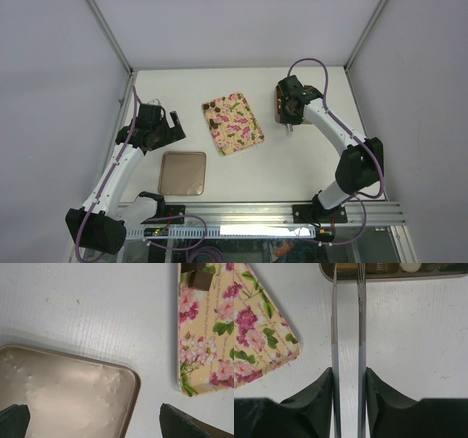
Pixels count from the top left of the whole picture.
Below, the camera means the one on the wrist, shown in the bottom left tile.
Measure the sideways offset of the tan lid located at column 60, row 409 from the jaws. It comes to 4.2 cm to the left.
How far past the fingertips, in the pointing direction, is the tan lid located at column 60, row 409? Approx. 7.8 cm.
